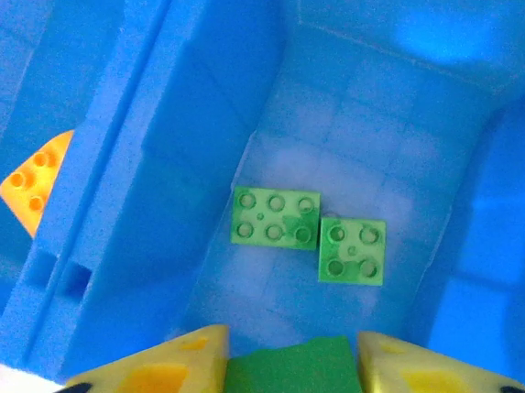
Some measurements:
**Question:** In the wrist image, what vertical offset does the yellow lego at 25,190 have from the end effector's pointing axis?
**Answer:** up by 0.2 cm

**Question:** How far must the arm move sideways so the gripper is aligned with the yellow lego at 25,190?
A) right by 14.0 cm
B) left by 14.0 cm
**Answer:** B

**Question:** What about the small green plastic brick at 269,217, within 6.7 cm of the jaw tips?
A) No
B) Yes
**Answer:** A

**Question:** Euclidean distance, fingertips → the green studded plastic brick at 298,390?
A) 1.9 cm
B) 0.2 cm
C) 0.9 cm
D) 0.4 cm
**Answer:** A

**Question:** how far do the fingers have to go forward to get to the yellow lego at 25,190
A) 5.8 cm
B) 10.1 cm
C) 17.5 cm
**Answer:** B

